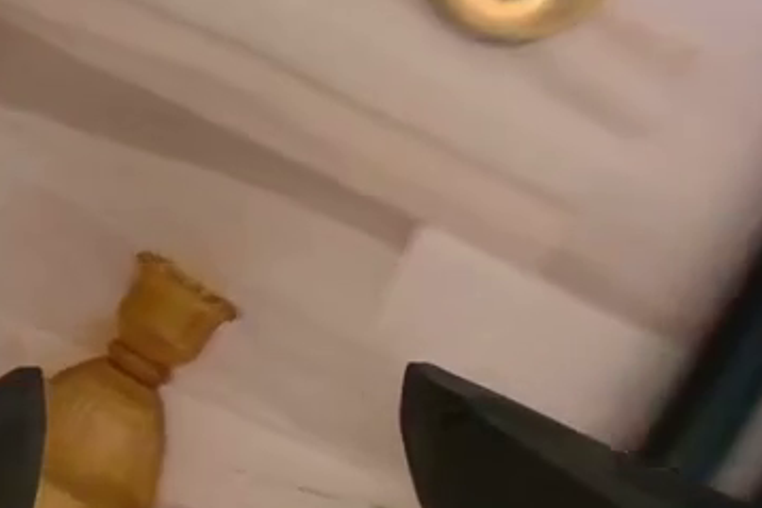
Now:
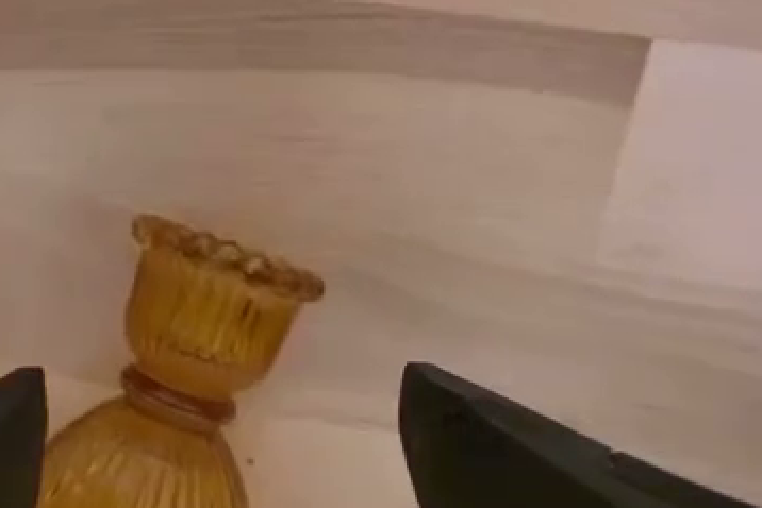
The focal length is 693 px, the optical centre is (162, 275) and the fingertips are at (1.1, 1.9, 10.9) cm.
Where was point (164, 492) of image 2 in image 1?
[120, 422]
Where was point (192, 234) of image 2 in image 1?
[176, 268]
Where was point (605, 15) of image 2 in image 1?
[401, 203]
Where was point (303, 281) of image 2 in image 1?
[227, 308]
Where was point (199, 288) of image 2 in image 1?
[172, 298]
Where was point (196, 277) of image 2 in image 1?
[172, 292]
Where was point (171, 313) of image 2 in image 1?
[151, 310]
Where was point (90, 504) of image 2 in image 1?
[69, 425]
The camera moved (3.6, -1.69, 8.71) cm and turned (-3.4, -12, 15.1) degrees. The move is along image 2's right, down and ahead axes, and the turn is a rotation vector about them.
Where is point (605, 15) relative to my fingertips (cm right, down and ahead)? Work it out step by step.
In image 1: (401, 203)
Lens distortion: small
Without the rotation = (401, 203) rotated by (3.4, 12, -15.1) degrees = (544, 65)
Shift in x = 544 − 605 = -61 px
Pixels from centre = 544 − 162 = 382 px
Depth = (focal length × move right − pixels from centre × move ahead) ÷ shift = (693 × 3.6 − 382 × 8.71) ÷ (-61) = (2494.8 − 3327.22) ÷ (-61) = -832.42 ÷ (-61) = 13.6 cm
Right of the camera = (x − centre x) × depth ÷ focal length = (605 − 162) × 13.6 ÷ 693 = 8.7 cm
Down from the camera = (y − centre y) × depth ÷ focal length = (15 − 275) × 13.6 ÷ 693 = -5.1 cm
Offset = (right, down, depth) − fingertips = (8.7, -5.1, 13.6) − (1.1, 1.9, 10.9) = (7.6, -7.0, 2.7) cm
Between the fingers? no
